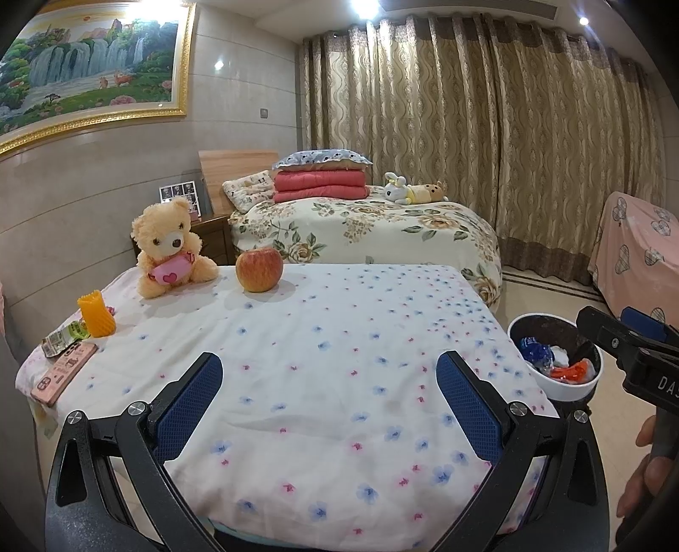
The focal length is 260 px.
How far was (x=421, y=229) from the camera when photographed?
100.2cm

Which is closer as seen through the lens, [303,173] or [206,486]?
[206,486]

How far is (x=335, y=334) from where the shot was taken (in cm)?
35.2

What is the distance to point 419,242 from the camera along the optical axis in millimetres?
995

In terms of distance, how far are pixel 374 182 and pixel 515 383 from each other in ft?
7.046

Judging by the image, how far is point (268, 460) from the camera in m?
0.179

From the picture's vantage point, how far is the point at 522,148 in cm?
140.4

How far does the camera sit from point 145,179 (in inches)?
49.55

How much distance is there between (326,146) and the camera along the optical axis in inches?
88.77

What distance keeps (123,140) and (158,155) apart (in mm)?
283

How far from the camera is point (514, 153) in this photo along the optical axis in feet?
4.704

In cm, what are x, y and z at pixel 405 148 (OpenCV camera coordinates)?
(65.3, -107.9, 190.7)

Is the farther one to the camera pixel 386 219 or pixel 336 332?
pixel 386 219

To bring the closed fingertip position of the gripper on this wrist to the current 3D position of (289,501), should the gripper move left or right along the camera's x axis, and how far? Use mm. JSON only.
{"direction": "left", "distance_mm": 28}

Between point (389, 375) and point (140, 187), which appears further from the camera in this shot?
point (140, 187)

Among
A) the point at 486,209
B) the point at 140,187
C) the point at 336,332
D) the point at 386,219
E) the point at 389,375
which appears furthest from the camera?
the point at 486,209

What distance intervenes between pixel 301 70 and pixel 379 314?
2782mm

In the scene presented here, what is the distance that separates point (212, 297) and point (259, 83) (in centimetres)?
224.2

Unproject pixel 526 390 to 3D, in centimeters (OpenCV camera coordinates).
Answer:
(22.6, 12.5, 21.2)

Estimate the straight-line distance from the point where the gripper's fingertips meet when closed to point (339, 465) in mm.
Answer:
126

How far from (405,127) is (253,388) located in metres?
2.241

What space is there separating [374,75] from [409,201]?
1.373m

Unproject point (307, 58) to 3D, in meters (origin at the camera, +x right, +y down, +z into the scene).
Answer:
(-0.192, -2.235, 1.951)

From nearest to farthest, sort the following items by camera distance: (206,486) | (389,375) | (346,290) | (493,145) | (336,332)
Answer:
(206,486) < (389,375) < (336,332) < (346,290) < (493,145)

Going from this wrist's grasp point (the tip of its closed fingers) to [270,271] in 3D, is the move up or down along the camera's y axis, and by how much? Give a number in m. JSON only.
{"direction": "up", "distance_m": 0.048}

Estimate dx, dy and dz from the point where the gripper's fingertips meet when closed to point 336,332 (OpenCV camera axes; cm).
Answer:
(1.4, 3.8, 22.6)

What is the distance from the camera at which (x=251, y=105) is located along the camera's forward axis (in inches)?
71.03
